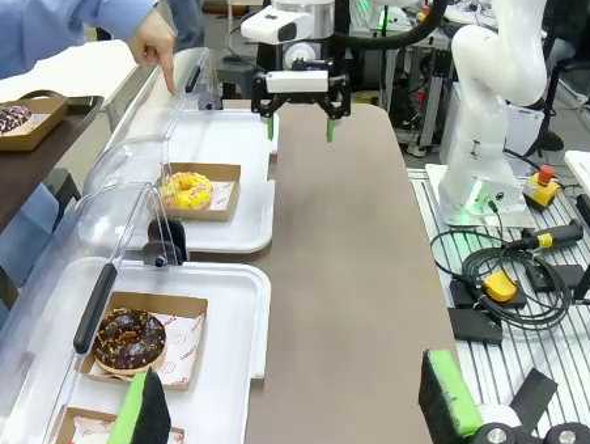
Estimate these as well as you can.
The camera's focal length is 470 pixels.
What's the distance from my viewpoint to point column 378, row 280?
That's 688 mm.
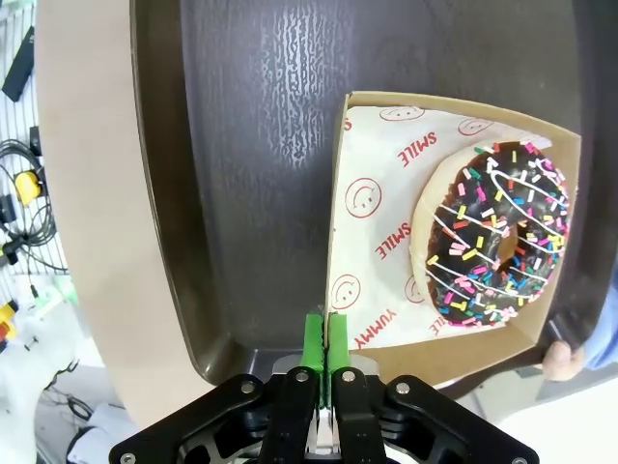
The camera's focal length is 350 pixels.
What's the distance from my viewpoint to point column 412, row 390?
That's 95 mm.
